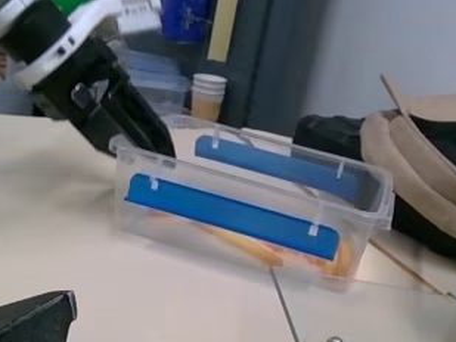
Measured across, the container at (254, 199) comes to 17.6cm.
Relative to the camera, the container at (254, 199) sits at a depth of 38.3cm.
